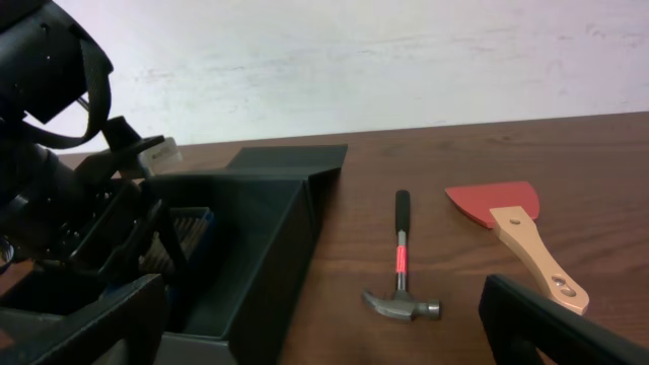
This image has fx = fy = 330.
| delta to the hammer seen at (402, 308) (gripper frame) | Right: 0.065 m, down: 0.135 m, forward: 0.129 m. |
| distance from fingertips to the cream handle seen at (517, 232) | 0.291 m. |
